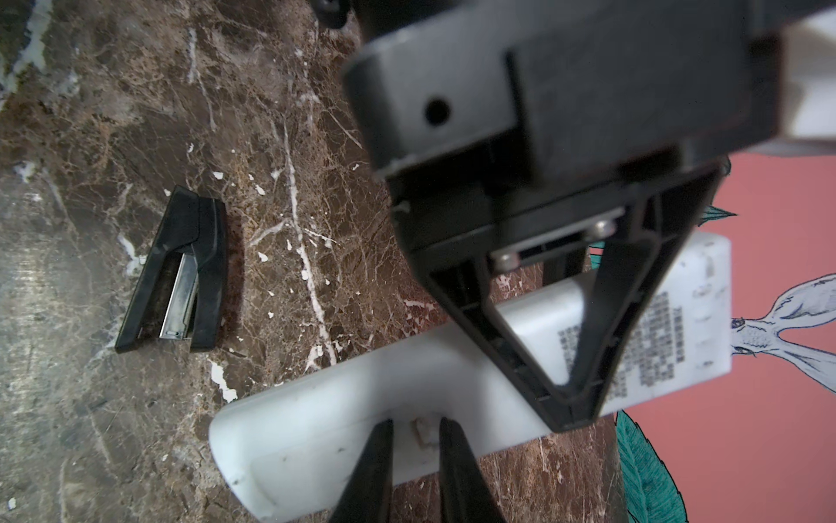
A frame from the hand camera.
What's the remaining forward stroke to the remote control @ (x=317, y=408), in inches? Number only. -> 0.3
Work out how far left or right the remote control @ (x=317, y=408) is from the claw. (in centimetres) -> 3.1 left
